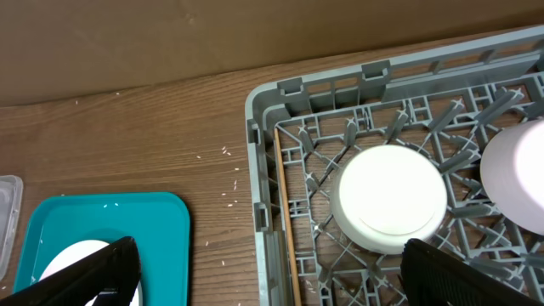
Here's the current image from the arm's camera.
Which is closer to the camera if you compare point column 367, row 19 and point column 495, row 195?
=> point column 495, row 195
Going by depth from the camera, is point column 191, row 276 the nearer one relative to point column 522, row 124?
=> no
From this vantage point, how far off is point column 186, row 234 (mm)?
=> 393 mm
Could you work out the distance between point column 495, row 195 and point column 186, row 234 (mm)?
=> 373 mm
